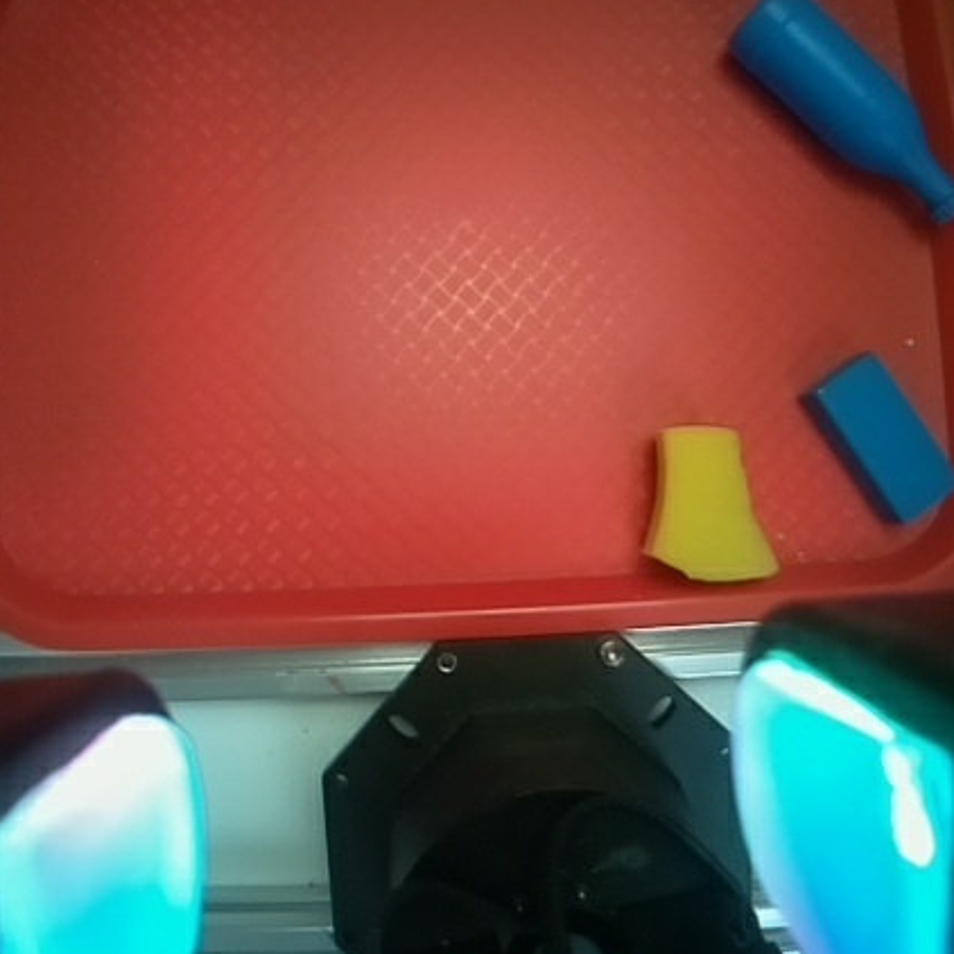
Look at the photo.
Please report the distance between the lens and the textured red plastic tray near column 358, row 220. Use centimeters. 29.4
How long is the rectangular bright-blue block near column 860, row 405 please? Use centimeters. 6.2
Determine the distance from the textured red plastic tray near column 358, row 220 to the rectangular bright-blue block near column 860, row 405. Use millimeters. 208
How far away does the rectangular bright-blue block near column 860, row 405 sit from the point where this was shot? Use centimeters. 28.2
